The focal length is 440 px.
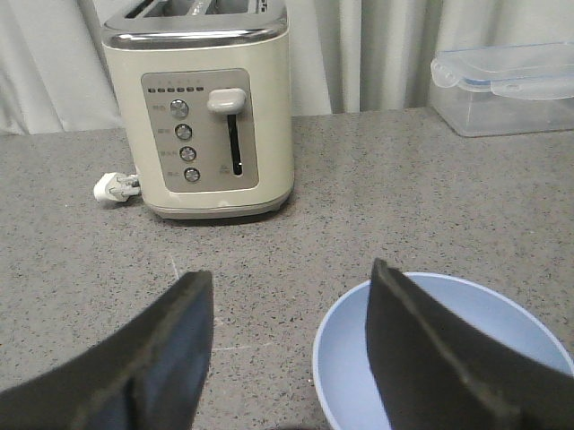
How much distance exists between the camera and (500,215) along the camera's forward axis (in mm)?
422

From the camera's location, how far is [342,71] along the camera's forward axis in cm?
61.3

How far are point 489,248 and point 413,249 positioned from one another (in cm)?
6.4

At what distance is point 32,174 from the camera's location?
0.528 meters

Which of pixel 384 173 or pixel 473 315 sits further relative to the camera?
pixel 384 173

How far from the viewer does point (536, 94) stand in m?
0.511

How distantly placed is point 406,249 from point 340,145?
20.4 centimetres

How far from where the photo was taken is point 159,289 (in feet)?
1.181

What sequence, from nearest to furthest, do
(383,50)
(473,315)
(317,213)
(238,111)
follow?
(473,315)
(238,111)
(317,213)
(383,50)

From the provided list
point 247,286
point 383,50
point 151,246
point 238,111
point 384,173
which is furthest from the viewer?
point 383,50

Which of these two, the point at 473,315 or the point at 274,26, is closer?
the point at 473,315

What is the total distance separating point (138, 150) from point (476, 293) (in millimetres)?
286

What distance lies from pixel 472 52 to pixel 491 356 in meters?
0.607

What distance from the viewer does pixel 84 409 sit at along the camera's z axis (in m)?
0.061

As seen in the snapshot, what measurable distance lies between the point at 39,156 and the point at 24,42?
0.478 feet

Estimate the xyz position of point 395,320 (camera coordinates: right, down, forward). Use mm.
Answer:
(24, 28, 99)

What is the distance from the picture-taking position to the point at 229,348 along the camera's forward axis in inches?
12.18

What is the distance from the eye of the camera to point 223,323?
32.8cm

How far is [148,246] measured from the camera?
1.331ft

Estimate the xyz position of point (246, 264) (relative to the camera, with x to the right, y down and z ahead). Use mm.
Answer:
(-36, 60, 380)

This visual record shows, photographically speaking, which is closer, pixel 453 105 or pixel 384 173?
pixel 384 173

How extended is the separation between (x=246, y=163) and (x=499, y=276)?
228 millimetres

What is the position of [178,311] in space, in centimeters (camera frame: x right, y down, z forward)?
(-2.3, 2.4, 9.2)
